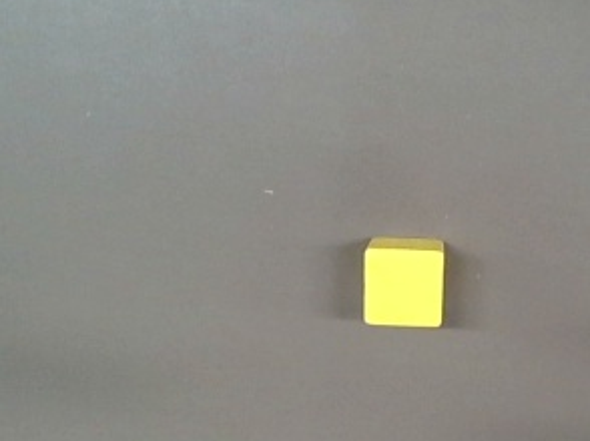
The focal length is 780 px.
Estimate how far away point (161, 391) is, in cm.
57.5
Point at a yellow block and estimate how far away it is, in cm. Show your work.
Pixel: (404, 265)
Endpoints: (404, 239), (404, 325)
Apparent span = 325 - 239 = 86 px
Physical span ≈ 5.6 cm
Depth = focal length * physical span / apparent span = 780 * 5.6 / 86 = 50.8 cm
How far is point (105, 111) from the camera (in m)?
0.524
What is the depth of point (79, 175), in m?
0.536
